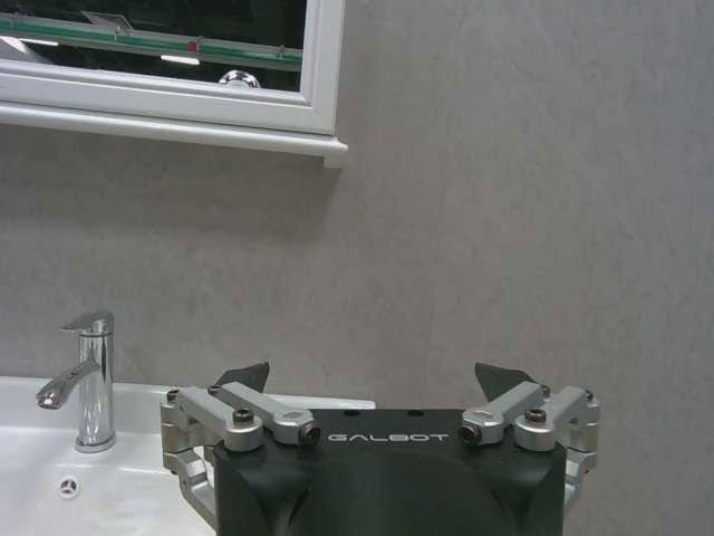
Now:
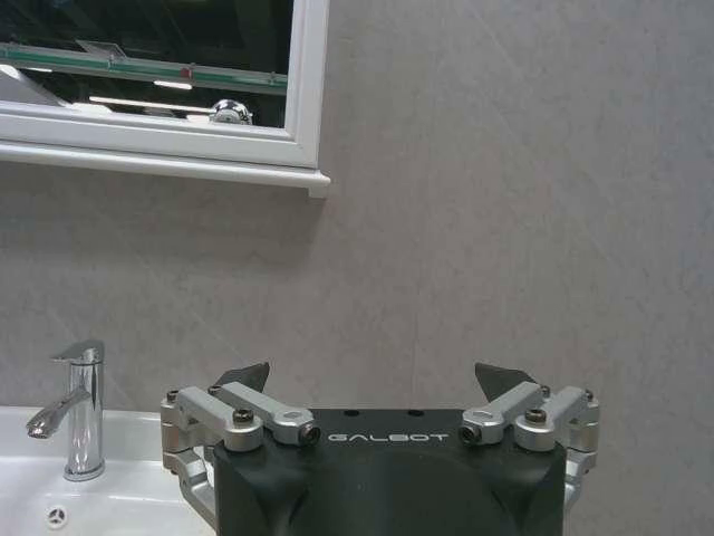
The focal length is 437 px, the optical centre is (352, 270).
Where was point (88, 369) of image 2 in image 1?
[98, 340]
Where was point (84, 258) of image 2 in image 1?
[92, 228]
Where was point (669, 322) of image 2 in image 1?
[696, 303]
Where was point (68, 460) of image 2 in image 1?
[79, 432]
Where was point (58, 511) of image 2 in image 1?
[70, 482]
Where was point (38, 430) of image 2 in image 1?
[48, 401]
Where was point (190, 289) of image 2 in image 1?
[200, 261]
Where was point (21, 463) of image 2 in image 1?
[33, 434]
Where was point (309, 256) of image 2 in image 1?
[323, 228]
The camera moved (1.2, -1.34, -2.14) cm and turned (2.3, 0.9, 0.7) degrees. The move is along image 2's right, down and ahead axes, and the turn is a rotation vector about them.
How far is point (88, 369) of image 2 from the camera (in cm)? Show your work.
In image 1: (98, 340)
Lens distortion: small
Corrected for the turn = (98, 340) rotated by (-2.3, -0.9, -0.7) degrees = (88, 362)
Disparity in y = 362 - 369 = -7 px, too small to triangulate
Depth by eye ≈ 58.4 cm
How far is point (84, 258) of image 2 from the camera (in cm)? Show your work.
In image 1: (92, 228)
Lens distortion: small
Corrected for the turn = (92, 228) rotated by (-2.3, -0.9, -0.7) degrees = (83, 249)
Disparity in y = 249 - 258 = -9 px, too small to triangulate
Depth by eye ≈ 65.5 cm
